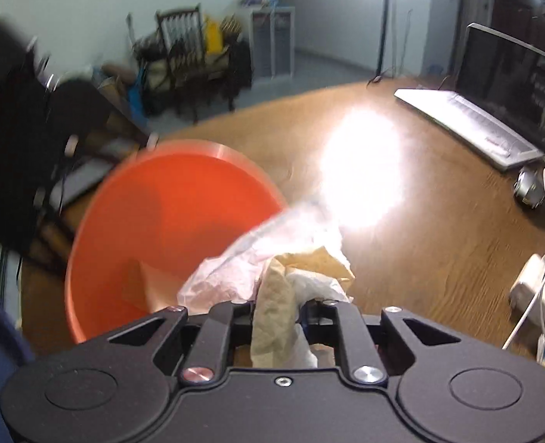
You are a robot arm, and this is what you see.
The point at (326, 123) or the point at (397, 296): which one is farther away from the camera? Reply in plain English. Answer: The point at (326, 123), I'd say.
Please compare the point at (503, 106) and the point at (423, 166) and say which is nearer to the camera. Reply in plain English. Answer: The nearer one is the point at (423, 166).
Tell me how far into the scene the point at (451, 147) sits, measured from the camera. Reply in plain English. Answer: I'd estimate 43.8 centimeters.
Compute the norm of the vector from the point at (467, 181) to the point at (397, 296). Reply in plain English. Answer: I'd say 25.3 centimeters.
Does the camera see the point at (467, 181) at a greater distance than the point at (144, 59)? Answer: no
